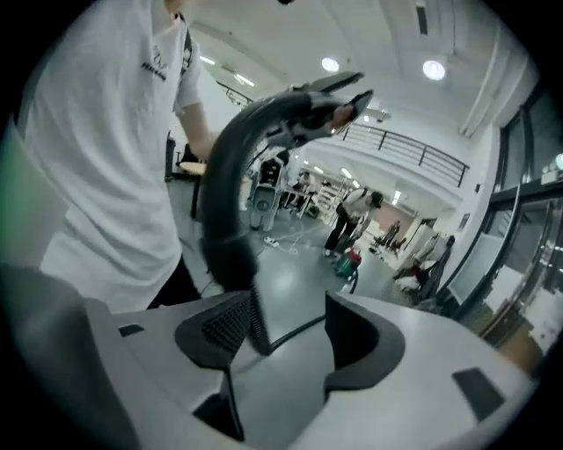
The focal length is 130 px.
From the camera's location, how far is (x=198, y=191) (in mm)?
1764

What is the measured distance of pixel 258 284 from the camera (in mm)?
1331
